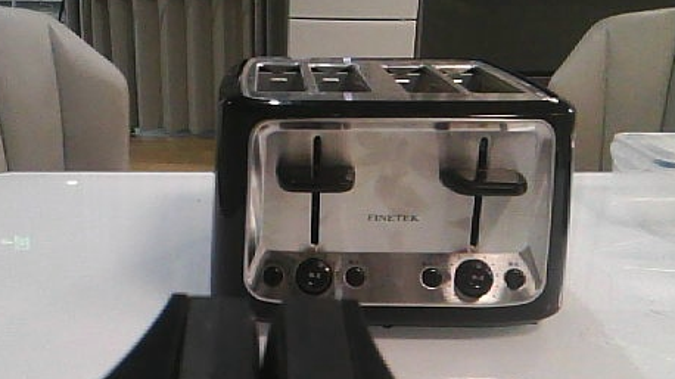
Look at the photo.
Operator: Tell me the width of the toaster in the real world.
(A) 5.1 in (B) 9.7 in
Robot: B
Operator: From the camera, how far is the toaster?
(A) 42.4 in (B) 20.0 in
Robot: B
